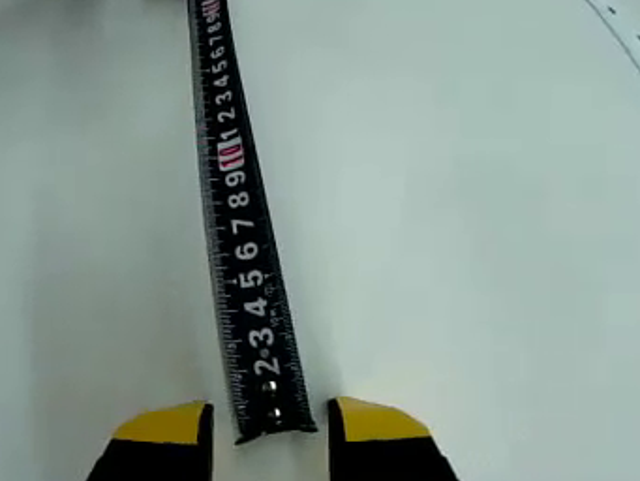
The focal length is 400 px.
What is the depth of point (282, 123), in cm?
17.2
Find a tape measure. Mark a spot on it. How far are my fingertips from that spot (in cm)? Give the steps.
Where the fingertips would meet: at (287, 397), depth ≈ 12.5 cm
Tape measure: at (265, 380), depth ≈ 11.7 cm
Forward = object depth - fingertip depth = 11.7 - 12.5 = -0.8 cm
Right of the fingertips ≈ -0.7 cm
Down from the fingertips ≈ -1.0 cm
Distance = sqrt(forward^2 + right^2 + down^2) = sqrt((-0.8)^2 + (-0.7)^2 + (-1.0)^2) = 1.5 cm
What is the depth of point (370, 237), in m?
0.151
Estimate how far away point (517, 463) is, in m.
0.113
